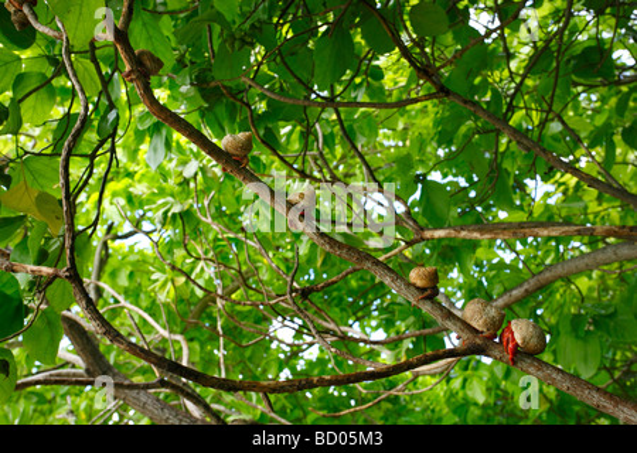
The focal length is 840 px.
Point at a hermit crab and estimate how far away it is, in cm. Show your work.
Position in the image: (523, 339)
Opposite edges: (500, 340), (545, 337)
Size in pixels = √((545 − 500)² + (340 − 337)²) = 45 px
True size ≈ 5.3 cm
Distance from the camera = focal length × true size ÷ size in pixels = 840 × 5.3 ÷ 45 = 98.9 cm
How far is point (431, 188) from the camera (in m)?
1.63
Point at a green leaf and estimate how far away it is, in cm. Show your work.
Position in the image: (333, 55)
Opposite edges: (322, 88), (343, 27)
Size in pixels = √((343 − 322)² + (88 − 27)²) = 65 px
True size ≈ 11.1 cm
Distance from the camera = focal length × true size ÷ size in pixels = 840 × 11.1 ÷ 65 = 143.4 cm
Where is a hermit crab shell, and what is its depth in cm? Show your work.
Position in the image: (483, 316)
Opposite edges: (465, 306), (501, 324)
Size in pixels = √((501 − 465)² + (324 − 306)²) = 40 px
True size ≈ 5.1 cm
Distance from the camera = focal length × true size ÷ size in pixels = 840 × 5.1 ÷ 40 = 107.1 cm
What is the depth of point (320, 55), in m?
1.45
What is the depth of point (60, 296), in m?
1.27
